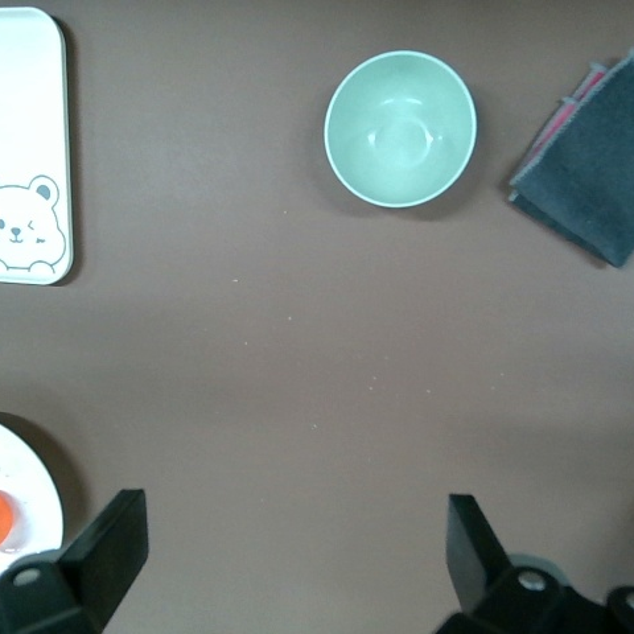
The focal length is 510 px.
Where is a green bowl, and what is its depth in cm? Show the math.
Pixel: (400, 118)
Endpoints: (400, 50), (400, 206)
Apparent span = 206 - 50 = 156 px
Actual span ≈ 12.3 cm
Distance = focal length × actual span / apparent span = 510 × 12.3 / 156 = 40.2 cm
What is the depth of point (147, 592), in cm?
58.0
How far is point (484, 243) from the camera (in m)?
0.457
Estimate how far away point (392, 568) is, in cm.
52.2
